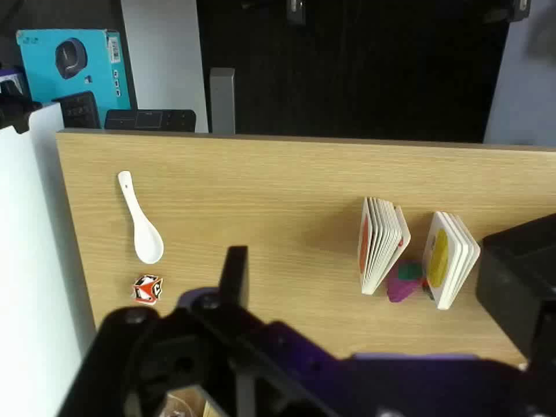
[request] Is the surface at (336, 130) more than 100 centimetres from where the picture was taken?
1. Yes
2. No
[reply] 1. Yes
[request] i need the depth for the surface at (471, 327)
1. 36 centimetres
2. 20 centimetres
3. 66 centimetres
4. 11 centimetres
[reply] 3. 66 centimetres
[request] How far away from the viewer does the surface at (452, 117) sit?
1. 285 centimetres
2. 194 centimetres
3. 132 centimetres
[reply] 3. 132 centimetres
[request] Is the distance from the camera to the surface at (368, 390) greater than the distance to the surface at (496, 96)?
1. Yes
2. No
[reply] 2. No
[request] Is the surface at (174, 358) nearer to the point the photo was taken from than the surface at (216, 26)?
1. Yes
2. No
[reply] 1. Yes
